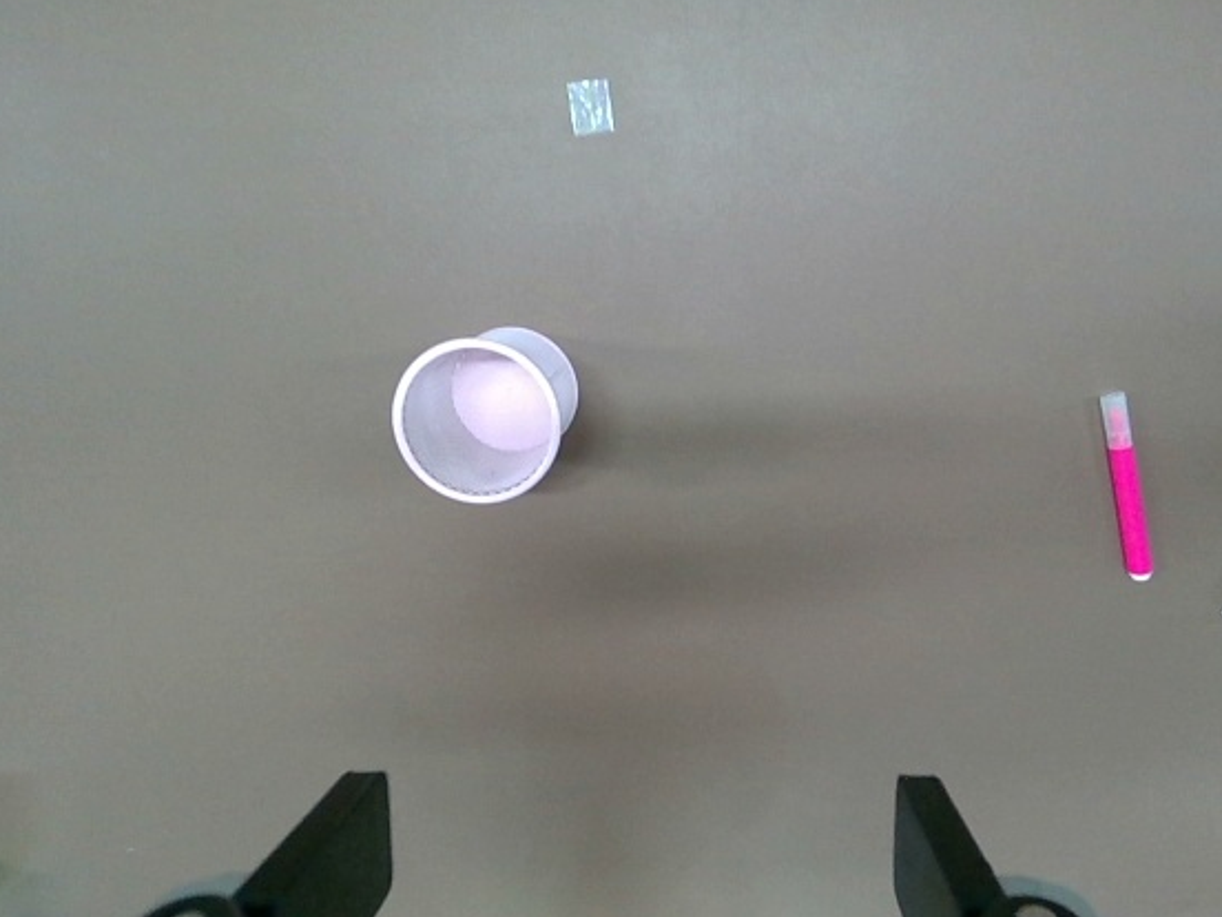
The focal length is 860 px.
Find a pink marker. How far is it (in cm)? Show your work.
Position in the image: (1127, 488)
Edges: (1112, 392), (1141, 581)
Apparent size = sqrt((1141 - 1112)^2 + (581 - 392)^2) = 191 px
True size: about 13.2 cm
Distance = focal length * true size / apparent size = 860 * 13.2 / 191 = 59.4 cm
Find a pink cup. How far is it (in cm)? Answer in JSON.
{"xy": [483, 419], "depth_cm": 54.1}
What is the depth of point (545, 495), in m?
0.570
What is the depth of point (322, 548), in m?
0.580
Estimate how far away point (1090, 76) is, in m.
0.502
